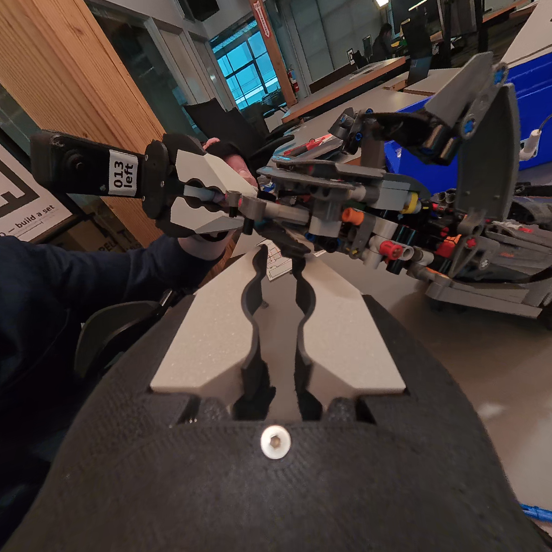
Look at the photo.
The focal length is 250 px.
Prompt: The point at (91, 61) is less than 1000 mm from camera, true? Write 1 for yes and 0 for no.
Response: 1

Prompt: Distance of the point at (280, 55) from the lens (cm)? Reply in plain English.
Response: In camera coordinates, the point at (280, 55) has a depth of 393.1 cm.

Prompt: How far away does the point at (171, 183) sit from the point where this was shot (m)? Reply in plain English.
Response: The z-distance from the camera to the point at (171, 183) is 0.230 m.

